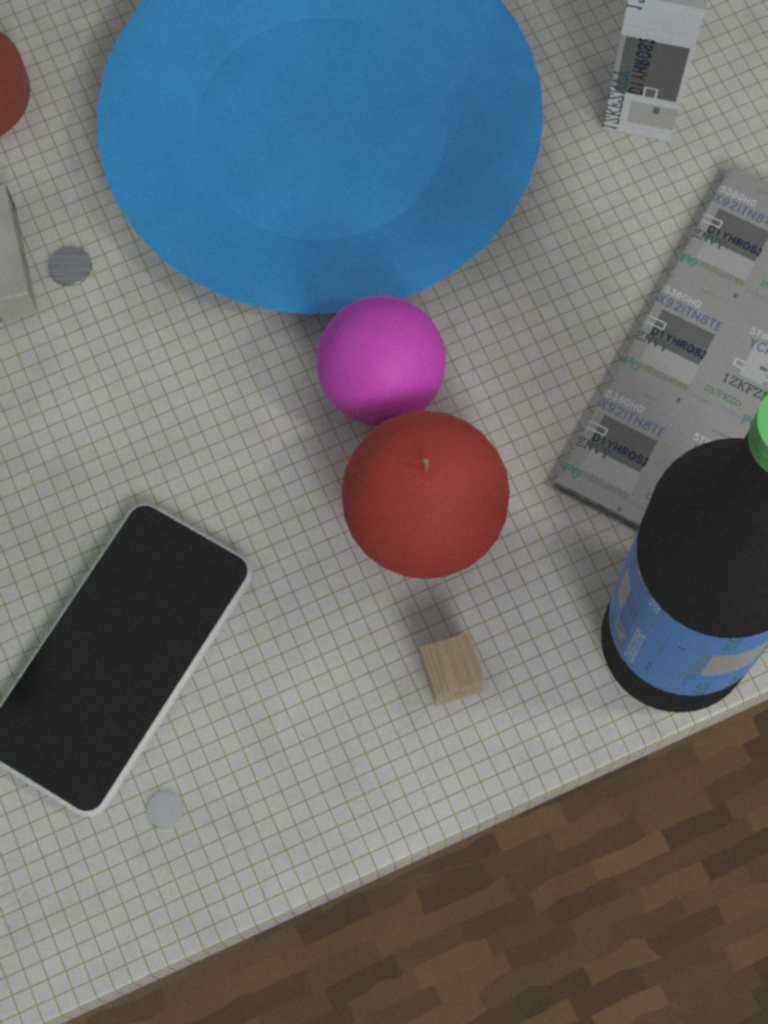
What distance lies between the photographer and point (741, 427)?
0.909 meters

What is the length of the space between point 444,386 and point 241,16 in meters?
0.252

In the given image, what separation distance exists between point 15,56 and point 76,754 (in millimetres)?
395

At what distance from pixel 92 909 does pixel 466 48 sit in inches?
20.01

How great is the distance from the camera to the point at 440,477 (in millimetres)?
832

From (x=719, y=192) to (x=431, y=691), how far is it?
1.043ft

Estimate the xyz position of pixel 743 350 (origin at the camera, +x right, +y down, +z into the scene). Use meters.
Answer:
(0.190, -0.085, 0.922)

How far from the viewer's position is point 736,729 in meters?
1.724

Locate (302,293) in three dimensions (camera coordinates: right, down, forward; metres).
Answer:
(-0.043, -0.116, 0.929)

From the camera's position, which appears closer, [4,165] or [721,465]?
[721,465]

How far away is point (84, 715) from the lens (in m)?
0.869

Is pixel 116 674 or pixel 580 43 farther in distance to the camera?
pixel 580 43

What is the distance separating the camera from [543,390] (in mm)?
928

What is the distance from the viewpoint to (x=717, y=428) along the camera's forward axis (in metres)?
0.909

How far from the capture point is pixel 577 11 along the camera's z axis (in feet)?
3.287

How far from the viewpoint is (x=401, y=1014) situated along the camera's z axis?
1.644 metres

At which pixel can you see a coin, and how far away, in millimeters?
(165, 809), 859 millimeters

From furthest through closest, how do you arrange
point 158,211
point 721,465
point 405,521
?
1. point 158,211
2. point 405,521
3. point 721,465
